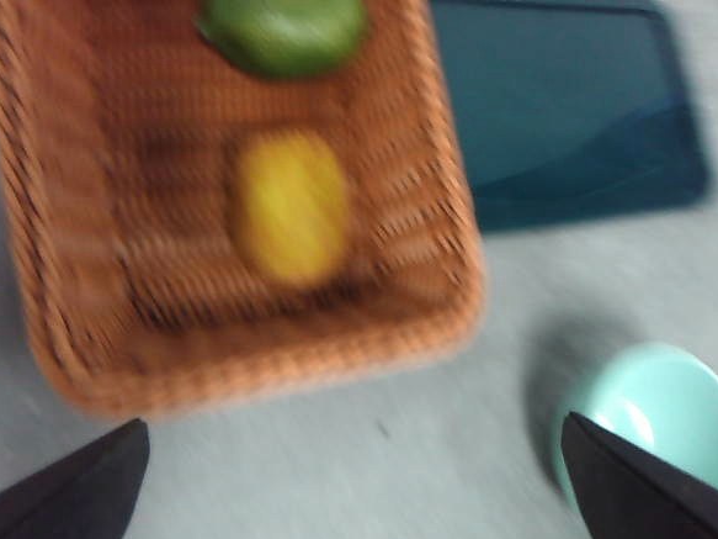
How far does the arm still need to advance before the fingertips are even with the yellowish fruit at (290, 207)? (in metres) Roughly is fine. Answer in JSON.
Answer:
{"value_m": 0.14}
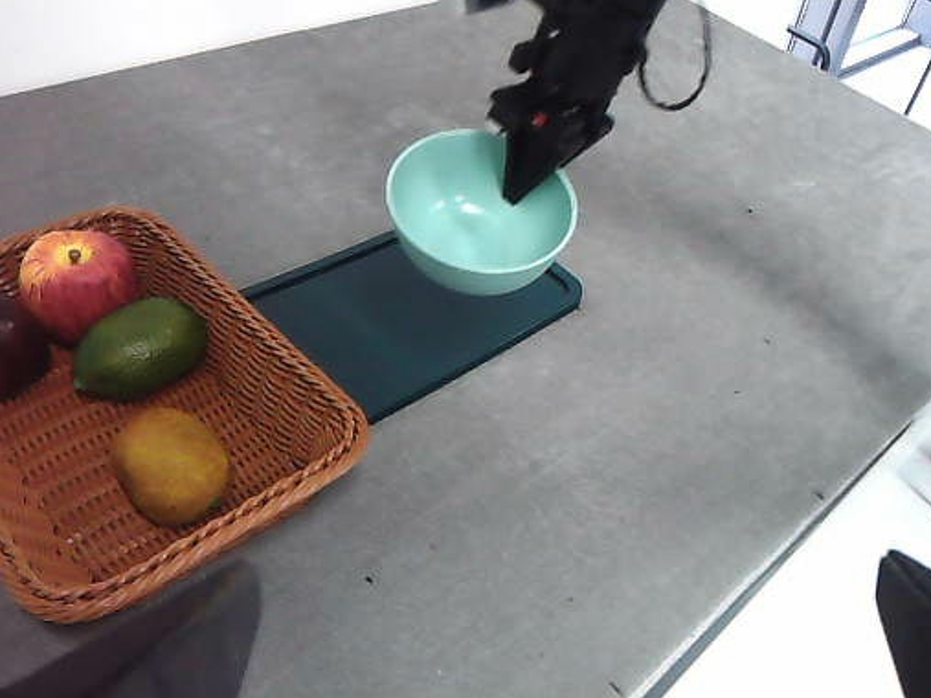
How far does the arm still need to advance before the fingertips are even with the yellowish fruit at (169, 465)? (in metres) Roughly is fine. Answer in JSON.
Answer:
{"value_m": 0.32}
